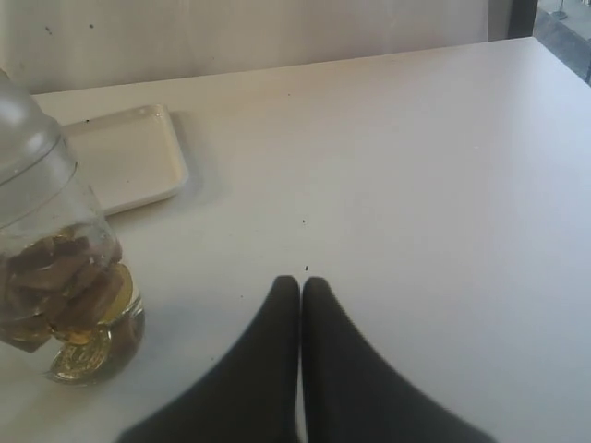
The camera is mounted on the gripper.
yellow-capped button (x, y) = not in the image
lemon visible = no
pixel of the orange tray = no orange tray in this image
